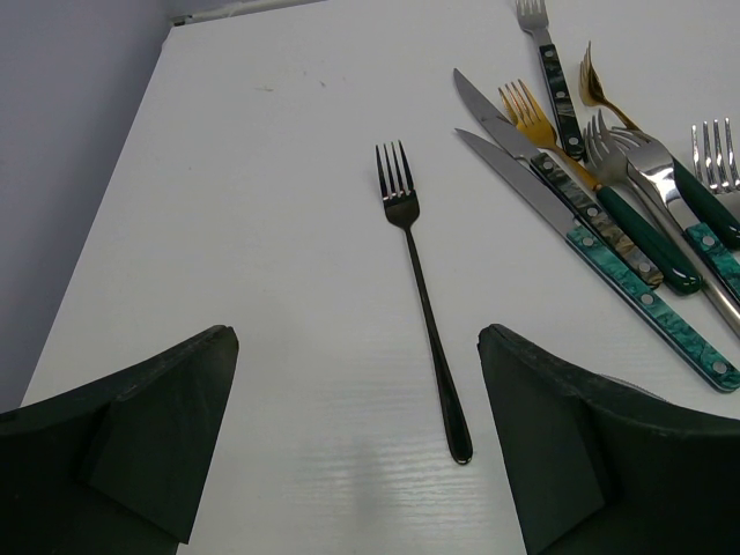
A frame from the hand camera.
Q1. How far forward, along the gripper's axis, is the black fork seen at (399,195) from the tips of the jaws? Roughly is fine.
A1. 16 cm

Q2. How far in the gripper's pointing direction does the dark green handle seen at (682,276) lie beyond the fingertips? Roughly is fine.
A2. 7 cm

Q3. how far r the fingers from the mottled green handle seen at (702,357)
Roughly is fine.
A3. 19 cm

Q4. So how far away from us is the green marbled knife seen at (685,340) in this picture? Roughly is fine.
A4. 23 cm

Q5. Compared with the jaws, is the dark green handle seen at (682,276) on the left or the right?
A5. Right

